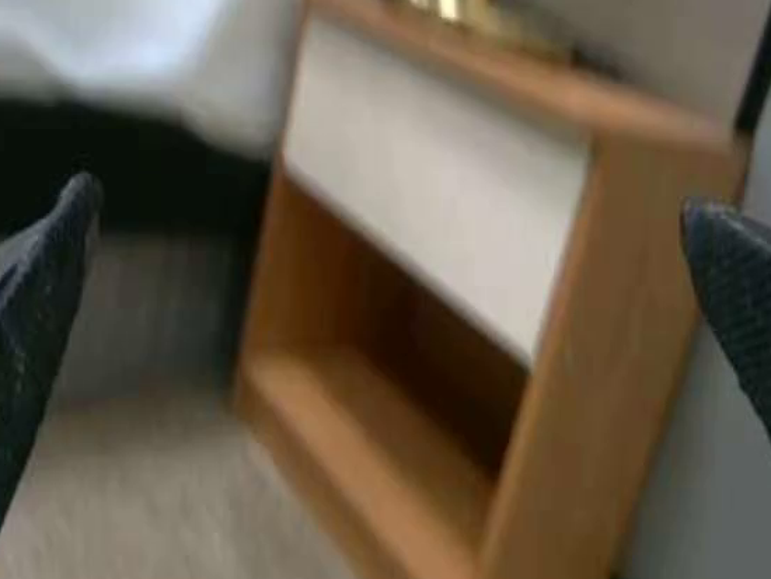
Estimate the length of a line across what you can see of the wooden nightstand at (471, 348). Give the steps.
True size ≈ 46.5 cm
Opposite edges: (254, 280), (664, 408)
Apparent size = √((664 − 254)² + (408 − 280)²) = 430 px
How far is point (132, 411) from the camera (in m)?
0.810
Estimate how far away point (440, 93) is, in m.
0.590
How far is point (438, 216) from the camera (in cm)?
59.3
